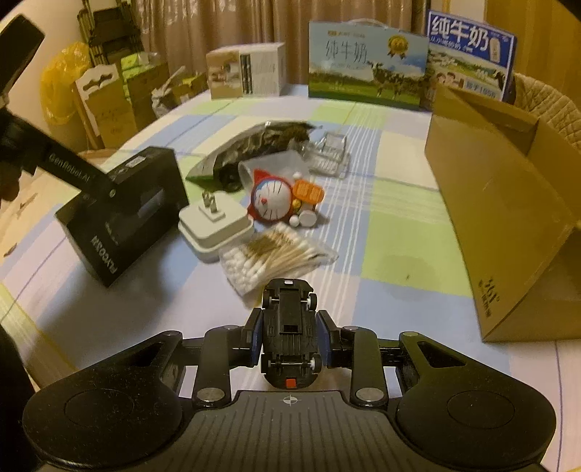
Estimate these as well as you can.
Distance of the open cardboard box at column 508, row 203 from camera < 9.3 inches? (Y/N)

Y

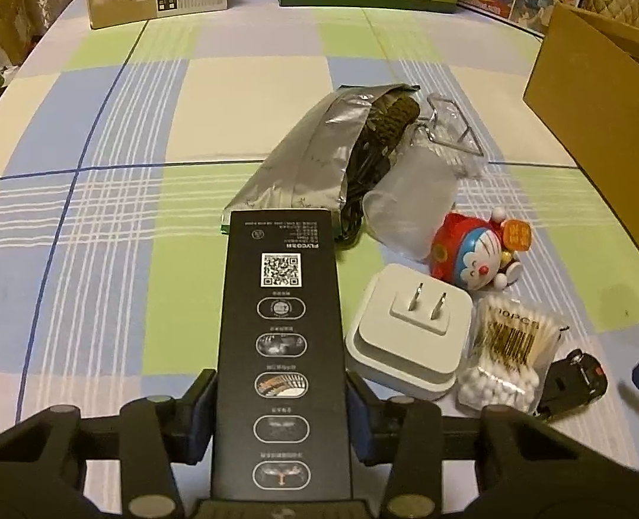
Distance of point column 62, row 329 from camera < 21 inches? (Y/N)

Y

